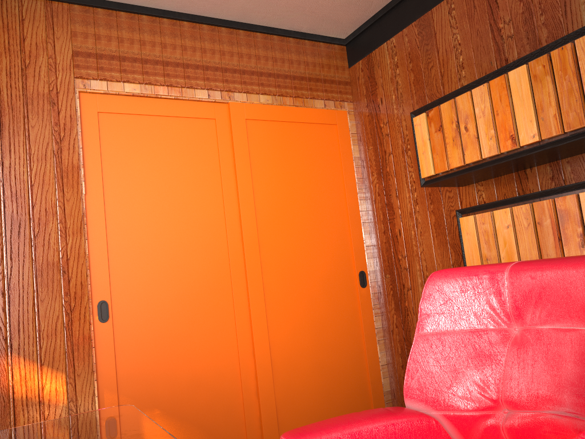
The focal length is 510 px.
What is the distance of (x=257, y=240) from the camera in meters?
2.99

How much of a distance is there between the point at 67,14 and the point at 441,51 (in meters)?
2.01

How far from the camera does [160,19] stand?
2.90m

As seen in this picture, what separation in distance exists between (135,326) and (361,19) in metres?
2.33

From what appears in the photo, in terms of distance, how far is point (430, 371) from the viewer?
4.03 feet

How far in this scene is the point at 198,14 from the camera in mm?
2987

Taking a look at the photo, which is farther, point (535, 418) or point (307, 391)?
point (307, 391)

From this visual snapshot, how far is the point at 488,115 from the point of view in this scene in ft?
7.06

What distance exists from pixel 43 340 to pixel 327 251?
65.9 inches

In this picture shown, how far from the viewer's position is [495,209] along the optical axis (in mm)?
2173

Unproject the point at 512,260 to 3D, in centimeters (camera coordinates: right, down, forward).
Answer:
(90, 17, 208)

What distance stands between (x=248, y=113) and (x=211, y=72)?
1.05 ft

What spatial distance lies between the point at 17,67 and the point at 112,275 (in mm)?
1126

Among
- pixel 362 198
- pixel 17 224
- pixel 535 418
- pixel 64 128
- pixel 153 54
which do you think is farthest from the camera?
pixel 362 198

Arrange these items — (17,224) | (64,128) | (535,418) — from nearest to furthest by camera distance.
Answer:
(535,418) → (17,224) → (64,128)

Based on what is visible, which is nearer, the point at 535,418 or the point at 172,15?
the point at 535,418

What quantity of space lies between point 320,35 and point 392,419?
2.85 m

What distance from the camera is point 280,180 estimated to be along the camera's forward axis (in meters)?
3.15

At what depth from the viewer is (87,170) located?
2623 mm

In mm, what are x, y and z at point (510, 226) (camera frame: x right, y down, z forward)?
(895, 27, 2080)

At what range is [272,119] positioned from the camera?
10.4 feet

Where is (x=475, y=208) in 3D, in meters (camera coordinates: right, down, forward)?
(0.81, -0.05, 2.26)

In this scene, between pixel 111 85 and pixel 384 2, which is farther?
pixel 384 2
